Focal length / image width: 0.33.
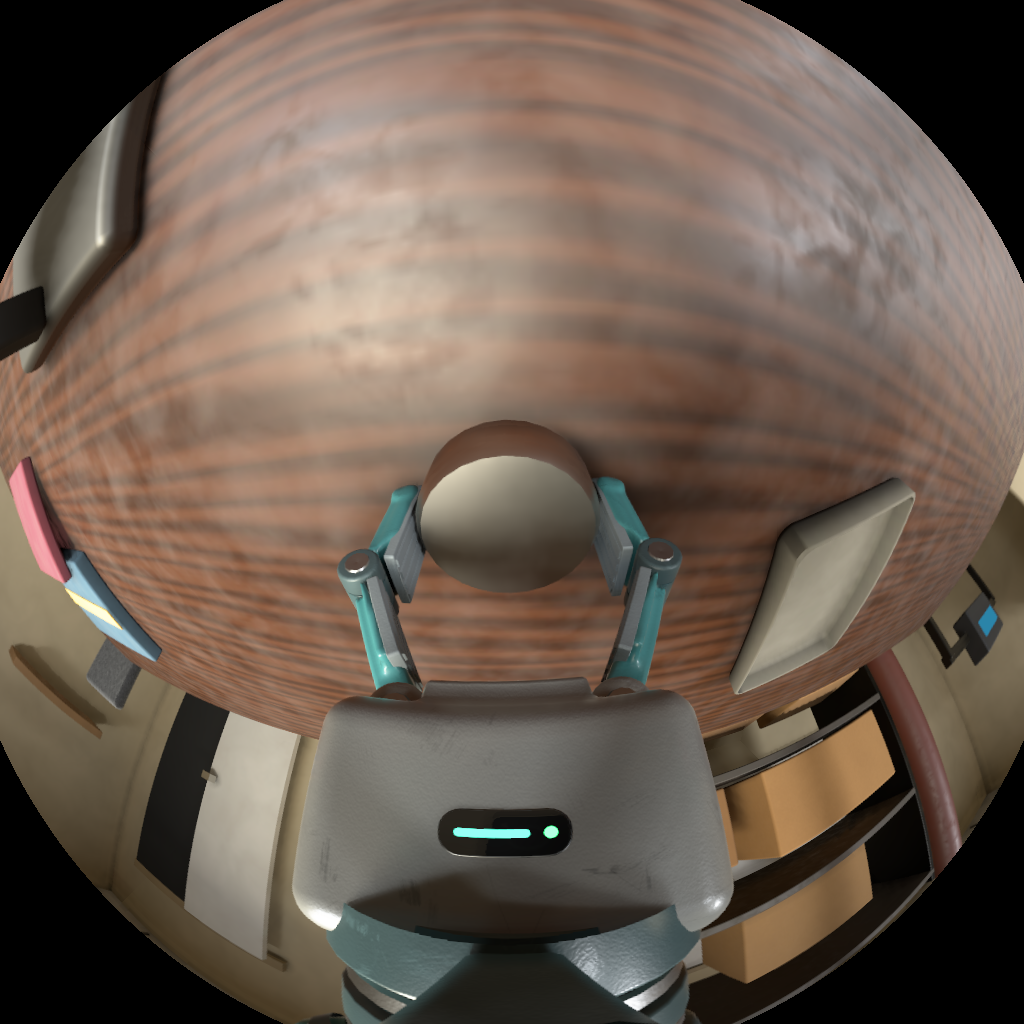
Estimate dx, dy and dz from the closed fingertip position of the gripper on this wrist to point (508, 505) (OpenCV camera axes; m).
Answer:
(0.000, -0.004, -0.022)

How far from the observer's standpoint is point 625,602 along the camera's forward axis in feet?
0.362

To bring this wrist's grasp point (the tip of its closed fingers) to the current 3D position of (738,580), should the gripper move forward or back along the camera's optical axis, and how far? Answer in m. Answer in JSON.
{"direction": "forward", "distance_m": 0.043}

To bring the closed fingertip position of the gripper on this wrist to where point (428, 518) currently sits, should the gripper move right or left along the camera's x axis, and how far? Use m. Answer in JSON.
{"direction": "left", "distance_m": 0.028}

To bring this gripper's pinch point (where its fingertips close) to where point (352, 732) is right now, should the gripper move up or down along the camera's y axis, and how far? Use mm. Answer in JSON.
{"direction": "down", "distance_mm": 35}

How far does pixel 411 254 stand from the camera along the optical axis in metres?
0.084

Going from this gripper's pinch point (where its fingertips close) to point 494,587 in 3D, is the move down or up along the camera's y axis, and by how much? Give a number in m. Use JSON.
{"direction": "down", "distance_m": 0.029}

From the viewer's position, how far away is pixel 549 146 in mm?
61

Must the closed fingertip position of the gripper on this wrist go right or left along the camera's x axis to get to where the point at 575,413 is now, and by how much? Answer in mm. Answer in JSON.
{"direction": "right", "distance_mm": 25}

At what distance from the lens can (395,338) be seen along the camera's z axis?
10.1 cm

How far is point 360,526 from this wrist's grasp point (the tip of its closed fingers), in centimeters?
7.2

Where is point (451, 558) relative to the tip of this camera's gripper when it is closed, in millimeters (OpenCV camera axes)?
(-22, 16, -8)

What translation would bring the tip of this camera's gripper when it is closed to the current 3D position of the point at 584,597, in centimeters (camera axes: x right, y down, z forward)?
(4.2, 4.5, 4.4)

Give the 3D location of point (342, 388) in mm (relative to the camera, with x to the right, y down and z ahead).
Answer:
(-64, -47, 111)

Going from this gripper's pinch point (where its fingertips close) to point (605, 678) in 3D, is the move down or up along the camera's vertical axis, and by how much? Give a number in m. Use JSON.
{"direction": "down", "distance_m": 0.044}

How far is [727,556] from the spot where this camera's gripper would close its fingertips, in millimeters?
131

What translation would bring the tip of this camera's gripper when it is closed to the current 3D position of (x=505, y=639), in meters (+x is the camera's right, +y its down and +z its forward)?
(-0.003, 0.079, 0.068)

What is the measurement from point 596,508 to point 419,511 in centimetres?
6.3

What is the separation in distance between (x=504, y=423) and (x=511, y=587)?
6.6cm

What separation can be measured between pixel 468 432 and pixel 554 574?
6.5cm
